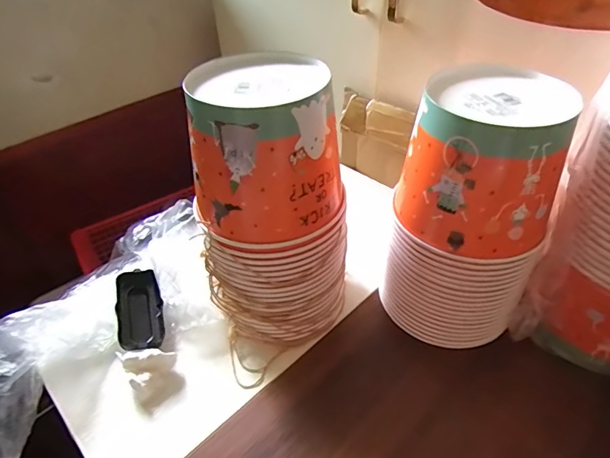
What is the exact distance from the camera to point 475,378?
45.6 centimetres

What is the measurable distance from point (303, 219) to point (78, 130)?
27.65 inches

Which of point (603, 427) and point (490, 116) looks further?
point (603, 427)

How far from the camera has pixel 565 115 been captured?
1.143 feet

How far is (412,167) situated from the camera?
1.357 feet

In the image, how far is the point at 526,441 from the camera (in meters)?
0.406

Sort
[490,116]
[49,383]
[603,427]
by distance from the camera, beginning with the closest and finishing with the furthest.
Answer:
[490,116], [603,427], [49,383]

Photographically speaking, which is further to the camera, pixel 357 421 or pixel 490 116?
pixel 357 421

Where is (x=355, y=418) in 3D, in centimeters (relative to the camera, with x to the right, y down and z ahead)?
(5.2, 19.7, 43.5)

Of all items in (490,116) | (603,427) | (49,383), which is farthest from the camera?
(49,383)

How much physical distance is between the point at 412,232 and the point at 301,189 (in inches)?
5.05

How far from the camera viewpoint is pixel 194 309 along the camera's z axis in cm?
52.5

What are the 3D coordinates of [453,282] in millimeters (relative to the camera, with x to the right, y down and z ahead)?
(155, 55, 436)

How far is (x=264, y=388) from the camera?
46.5 cm

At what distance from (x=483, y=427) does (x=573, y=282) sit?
169 mm

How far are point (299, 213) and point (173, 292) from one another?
23.3cm

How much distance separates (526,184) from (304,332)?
11.38 inches

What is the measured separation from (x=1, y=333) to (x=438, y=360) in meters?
0.484

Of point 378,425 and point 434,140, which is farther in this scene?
point 378,425

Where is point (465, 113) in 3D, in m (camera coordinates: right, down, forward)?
(0.142, -0.103, 0.371)

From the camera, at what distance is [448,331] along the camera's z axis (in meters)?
0.471

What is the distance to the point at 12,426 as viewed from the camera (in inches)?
17.87

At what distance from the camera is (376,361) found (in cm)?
48.6
